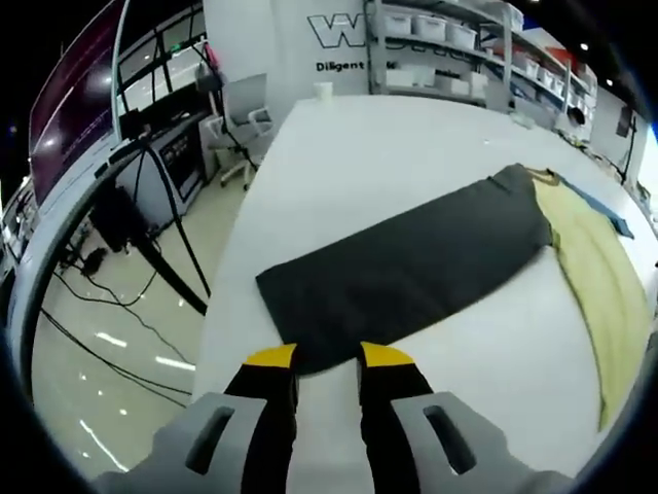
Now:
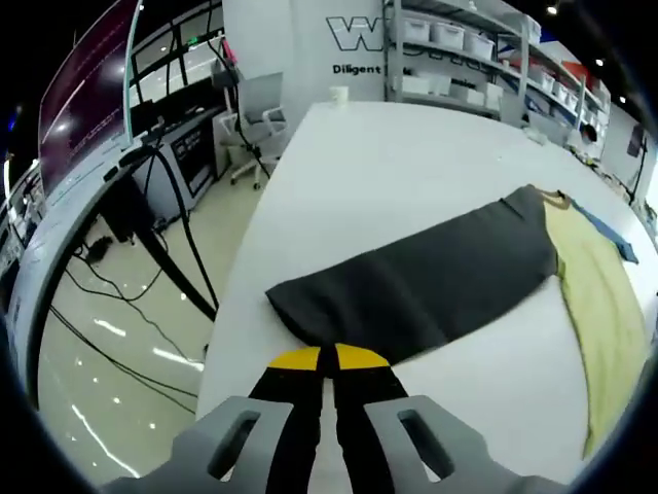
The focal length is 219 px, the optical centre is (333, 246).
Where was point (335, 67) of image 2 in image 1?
[318, 65]
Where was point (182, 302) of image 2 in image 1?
[181, 307]
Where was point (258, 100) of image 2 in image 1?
[243, 102]
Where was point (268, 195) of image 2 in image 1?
[256, 185]
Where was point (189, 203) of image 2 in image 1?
[181, 207]
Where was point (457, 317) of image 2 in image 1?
[452, 290]
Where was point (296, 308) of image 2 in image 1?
[287, 290]
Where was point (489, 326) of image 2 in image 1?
[487, 298]
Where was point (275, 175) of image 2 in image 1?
[262, 166]
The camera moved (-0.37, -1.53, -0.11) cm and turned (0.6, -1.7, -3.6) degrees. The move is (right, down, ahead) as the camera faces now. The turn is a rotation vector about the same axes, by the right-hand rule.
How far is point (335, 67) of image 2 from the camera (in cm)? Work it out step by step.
Same point in image 1: (318, 65)
Lens distortion: too large to triangulate
Depth ≈ 179.3 cm
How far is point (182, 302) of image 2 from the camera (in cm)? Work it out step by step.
Same point in image 1: (181, 307)
Lens distortion: too large to triangulate
Depth ≈ 109.5 cm
